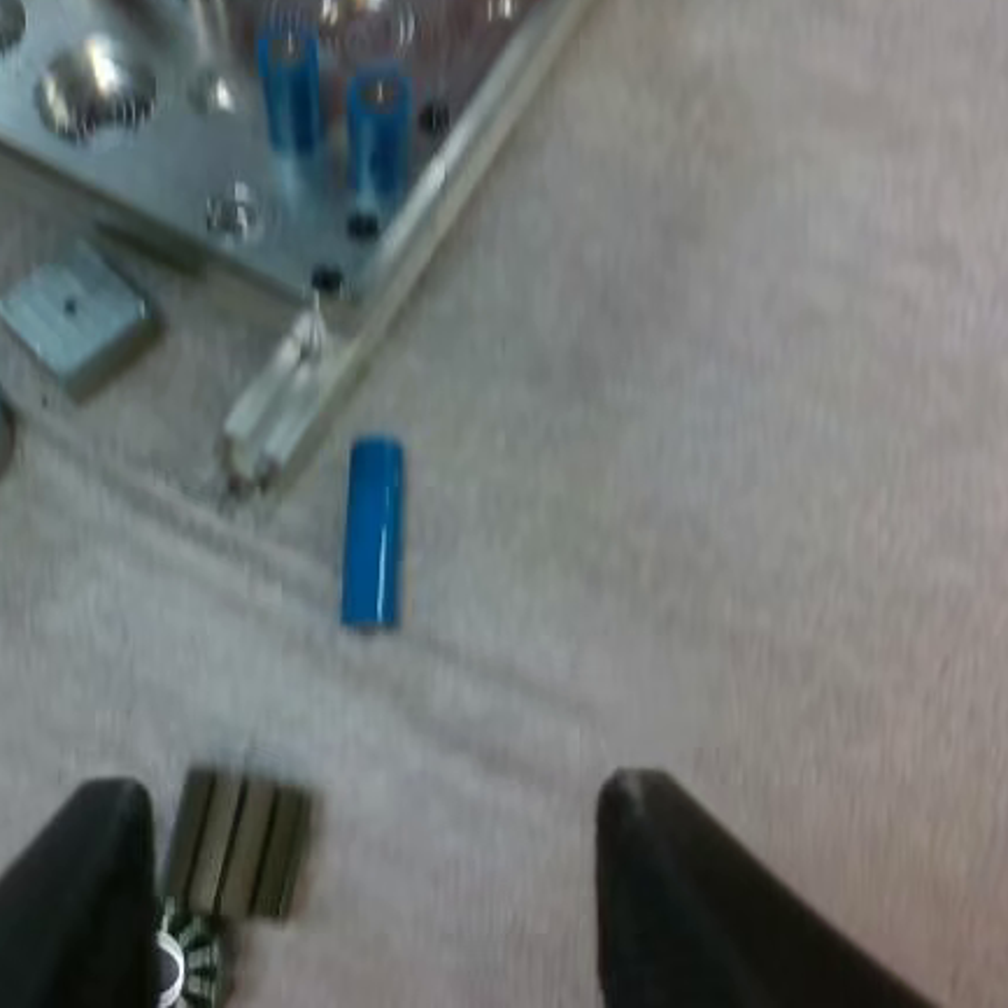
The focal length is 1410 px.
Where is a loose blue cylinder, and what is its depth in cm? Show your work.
Position in the image: (371, 534)
Opposite edges: (369, 630), (376, 437)
Apparent size = sqrt((376 - 369)**2 + (630 - 437)**2) = 193 px
True size ~ 6.6 cm
Depth = focal length * true size / apparent size = 1410 * 6.6 / 193 = 48.2 cm
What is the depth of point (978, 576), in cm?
46.5
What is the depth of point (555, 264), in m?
0.51
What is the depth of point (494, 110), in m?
0.47
